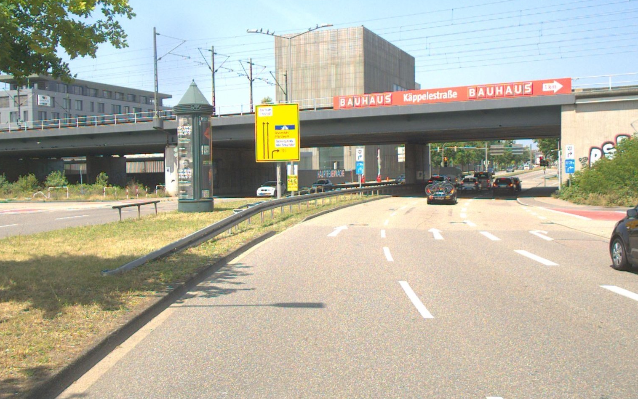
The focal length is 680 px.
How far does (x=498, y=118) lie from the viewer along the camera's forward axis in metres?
51.1

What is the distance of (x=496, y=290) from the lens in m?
10.2

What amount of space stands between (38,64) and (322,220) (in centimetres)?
1768

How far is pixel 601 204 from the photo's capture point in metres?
38.5

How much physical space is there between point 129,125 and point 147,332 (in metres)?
61.2

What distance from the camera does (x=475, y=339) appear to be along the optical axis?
6922 millimetres

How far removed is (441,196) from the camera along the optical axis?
4236 centimetres

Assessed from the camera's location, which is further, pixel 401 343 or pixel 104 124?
pixel 104 124

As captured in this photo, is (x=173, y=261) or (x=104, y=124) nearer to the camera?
(x=173, y=261)

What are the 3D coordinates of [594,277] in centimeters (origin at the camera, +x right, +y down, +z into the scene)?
(472, 126, 1187)

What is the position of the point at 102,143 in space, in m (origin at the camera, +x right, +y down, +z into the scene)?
(-22.60, -5.60, 70.13)

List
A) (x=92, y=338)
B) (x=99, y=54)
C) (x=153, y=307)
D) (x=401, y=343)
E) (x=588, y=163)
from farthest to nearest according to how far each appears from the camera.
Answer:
(x=588, y=163)
(x=99, y=54)
(x=153, y=307)
(x=401, y=343)
(x=92, y=338)

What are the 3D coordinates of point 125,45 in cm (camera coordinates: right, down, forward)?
(-260, -198, 902)

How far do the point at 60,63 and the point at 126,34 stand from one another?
2.26 meters

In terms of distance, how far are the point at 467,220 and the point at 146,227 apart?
13.7 meters

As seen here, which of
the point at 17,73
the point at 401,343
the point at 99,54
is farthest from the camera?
the point at 17,73

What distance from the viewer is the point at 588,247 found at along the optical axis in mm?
17105

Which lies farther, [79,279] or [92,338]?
[79,279]

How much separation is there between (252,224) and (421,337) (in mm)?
15142

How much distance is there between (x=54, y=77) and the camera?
10494mm

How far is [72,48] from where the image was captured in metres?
8.66

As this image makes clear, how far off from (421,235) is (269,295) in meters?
12.1

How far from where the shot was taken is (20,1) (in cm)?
724
